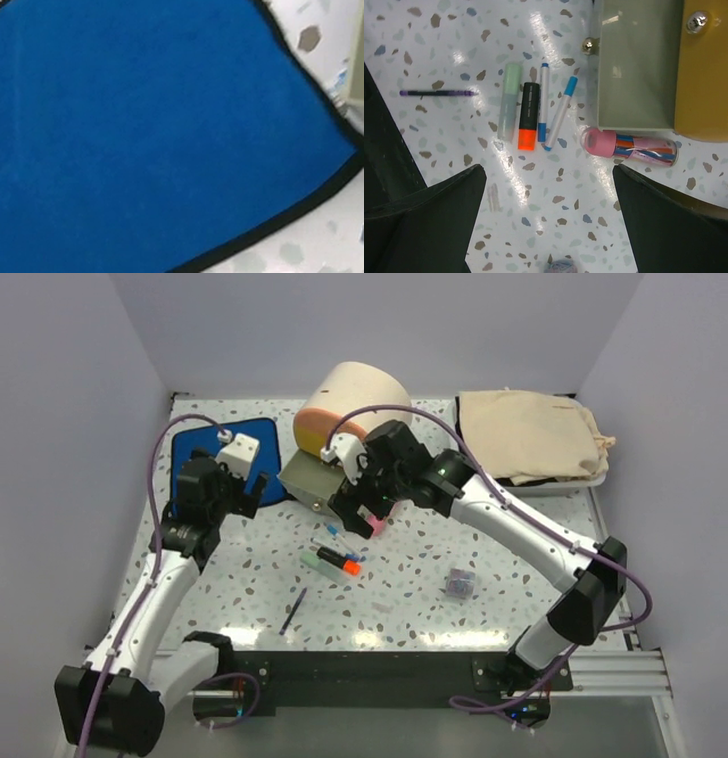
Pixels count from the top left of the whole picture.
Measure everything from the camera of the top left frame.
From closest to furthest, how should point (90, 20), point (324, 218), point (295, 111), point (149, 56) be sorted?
point (324, 218) → point (295, 111) → point (149, 56) → point (90, 20)

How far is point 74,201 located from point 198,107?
11.0 centimetres

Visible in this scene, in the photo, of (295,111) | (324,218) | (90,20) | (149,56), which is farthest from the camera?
(90,20)

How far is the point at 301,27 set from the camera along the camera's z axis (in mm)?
374

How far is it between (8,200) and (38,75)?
0.330 ft

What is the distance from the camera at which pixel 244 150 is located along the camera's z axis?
35.1 cm

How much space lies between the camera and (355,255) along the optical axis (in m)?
0.311

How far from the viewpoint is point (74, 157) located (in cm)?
39.5

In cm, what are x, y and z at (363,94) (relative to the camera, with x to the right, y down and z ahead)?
(8.5, -1.9, 25.8)

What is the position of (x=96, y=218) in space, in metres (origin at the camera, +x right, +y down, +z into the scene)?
(-0.060, 0.057, 0.372)

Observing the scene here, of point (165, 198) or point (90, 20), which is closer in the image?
point (165, 198)

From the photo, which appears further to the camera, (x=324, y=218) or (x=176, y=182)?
(x=176, y=182)

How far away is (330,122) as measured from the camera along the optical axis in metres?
0.337

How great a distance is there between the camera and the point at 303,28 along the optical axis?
0.374 m

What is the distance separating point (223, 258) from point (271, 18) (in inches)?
6.48

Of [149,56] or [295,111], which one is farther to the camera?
[149,56]

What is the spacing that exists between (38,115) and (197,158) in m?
0.138

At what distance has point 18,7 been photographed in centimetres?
46.5

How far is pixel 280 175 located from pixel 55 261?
167 millimetres

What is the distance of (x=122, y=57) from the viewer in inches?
16.16

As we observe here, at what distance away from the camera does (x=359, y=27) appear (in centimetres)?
25.9

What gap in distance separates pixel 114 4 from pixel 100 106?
0.272ft

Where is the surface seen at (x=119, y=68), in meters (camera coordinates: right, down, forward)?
(-0.046, -0.049, 0.408)
